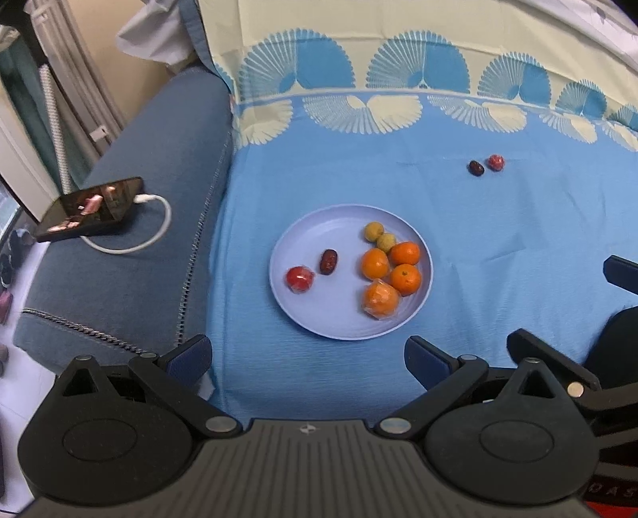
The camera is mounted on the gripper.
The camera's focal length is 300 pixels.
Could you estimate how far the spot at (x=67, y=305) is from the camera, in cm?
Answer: 21 cm.
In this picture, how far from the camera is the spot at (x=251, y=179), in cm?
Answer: 51 cm.
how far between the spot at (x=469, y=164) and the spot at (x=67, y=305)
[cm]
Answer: 62 cm.
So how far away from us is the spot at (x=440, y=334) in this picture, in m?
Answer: 0.31 m.
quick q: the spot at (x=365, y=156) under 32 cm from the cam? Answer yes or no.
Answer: No.
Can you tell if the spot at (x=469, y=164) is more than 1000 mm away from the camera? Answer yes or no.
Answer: No.
